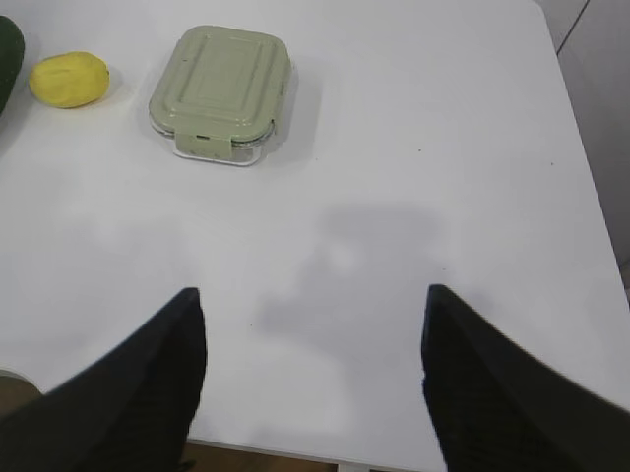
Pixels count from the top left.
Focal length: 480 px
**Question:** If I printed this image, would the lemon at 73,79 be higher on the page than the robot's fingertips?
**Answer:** Yes

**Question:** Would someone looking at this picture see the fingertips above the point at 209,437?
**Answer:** Yes

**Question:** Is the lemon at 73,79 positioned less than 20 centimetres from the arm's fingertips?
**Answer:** No

